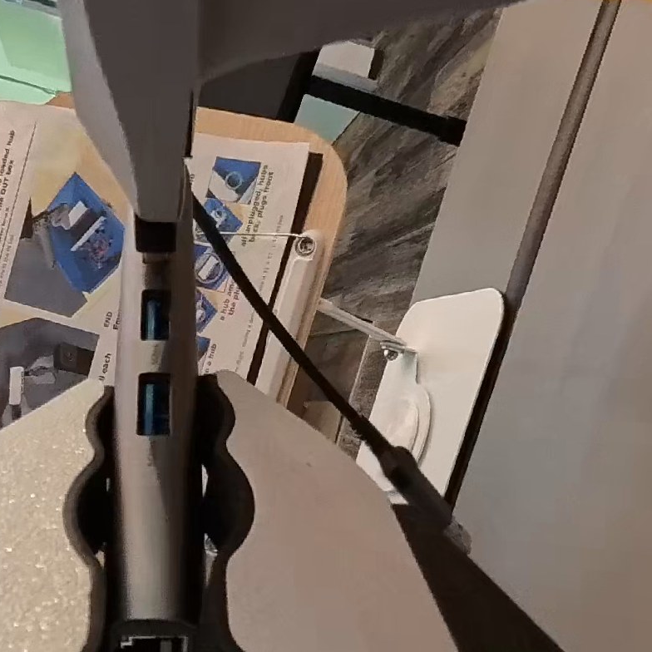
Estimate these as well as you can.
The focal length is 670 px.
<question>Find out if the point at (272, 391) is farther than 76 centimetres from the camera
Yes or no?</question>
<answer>no</answer>
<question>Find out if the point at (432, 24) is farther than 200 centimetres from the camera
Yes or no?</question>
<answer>yes</answer>
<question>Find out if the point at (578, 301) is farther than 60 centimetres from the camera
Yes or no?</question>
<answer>no</answer>
